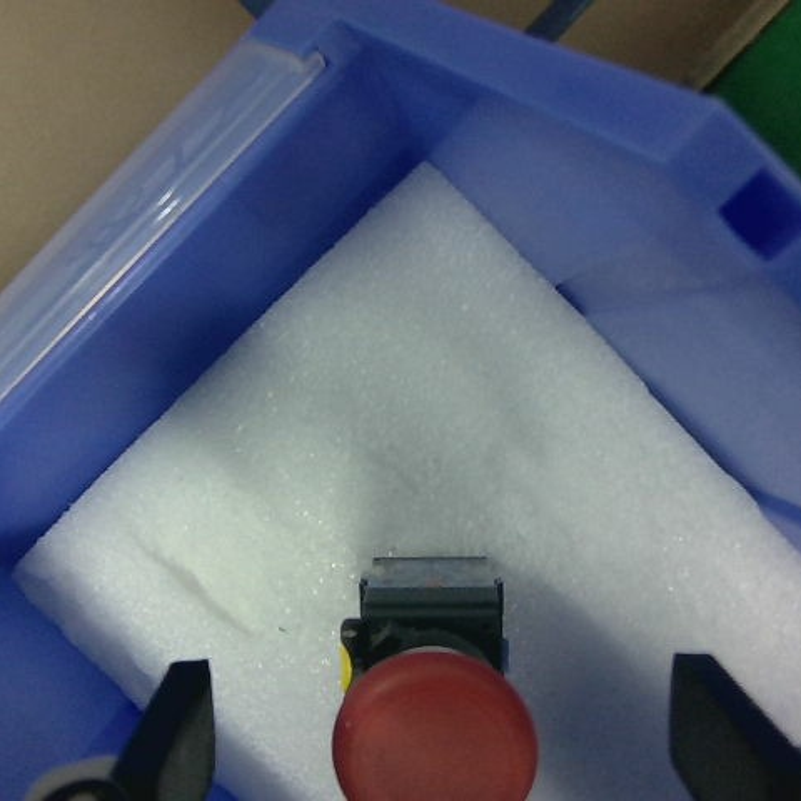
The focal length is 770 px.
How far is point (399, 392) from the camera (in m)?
0.218
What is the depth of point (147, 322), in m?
0.191
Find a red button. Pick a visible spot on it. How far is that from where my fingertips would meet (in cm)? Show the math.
Where the fingertips would meet: pixel (436, 680), depth ≈ 16.0 cm
Red button: pixel (433, 726), depth ≈ 14.2 cm
Forward = object depth − fingertip depth = 14.2 − 16.0 = -1.8 cm
Right of the fingertips ≈ -0.2 cm
Down from the fingertips ≈ 0.2 cm
Distance = √(forward² + right² + down²) = √((-1.8)² + (-0.2)² + 0.2²) = 1.8 cm
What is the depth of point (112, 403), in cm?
20.5
